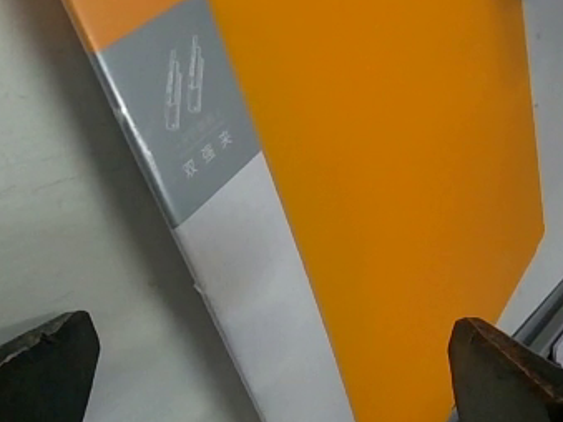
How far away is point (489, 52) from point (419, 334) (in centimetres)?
13.3

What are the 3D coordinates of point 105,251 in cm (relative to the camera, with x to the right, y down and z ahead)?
(-4.2, 1.0, 15.6)

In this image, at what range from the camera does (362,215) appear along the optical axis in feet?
0.76

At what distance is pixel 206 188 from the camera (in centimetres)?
16.0

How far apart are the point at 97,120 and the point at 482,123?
207 millimetres

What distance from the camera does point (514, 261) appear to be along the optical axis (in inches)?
14.35

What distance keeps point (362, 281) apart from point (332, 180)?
0.04 meters

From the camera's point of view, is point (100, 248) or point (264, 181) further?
point (264, 181)

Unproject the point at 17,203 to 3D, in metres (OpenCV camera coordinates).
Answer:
(-0.056, -0.001, 0.138)

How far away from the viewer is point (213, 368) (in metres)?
0.19

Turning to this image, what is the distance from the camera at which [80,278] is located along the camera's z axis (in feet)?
0.50

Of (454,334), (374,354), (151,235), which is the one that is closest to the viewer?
(454,334)

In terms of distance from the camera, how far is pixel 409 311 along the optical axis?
0.27 m

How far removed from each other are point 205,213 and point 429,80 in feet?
0.45

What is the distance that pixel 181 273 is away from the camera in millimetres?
176

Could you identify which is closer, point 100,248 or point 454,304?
point 100,248

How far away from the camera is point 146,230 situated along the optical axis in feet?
0.54

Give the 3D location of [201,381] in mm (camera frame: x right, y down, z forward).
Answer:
(-23, 49, 186)

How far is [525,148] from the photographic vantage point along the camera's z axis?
1.169 feet

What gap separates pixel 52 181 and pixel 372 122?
0.12m

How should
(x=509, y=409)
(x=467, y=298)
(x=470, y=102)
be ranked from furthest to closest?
(x=467, y=298), (x=470, y=102), (x=509, y=409)

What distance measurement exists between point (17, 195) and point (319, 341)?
0.345ft

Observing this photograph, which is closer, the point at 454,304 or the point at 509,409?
the point at 509,409
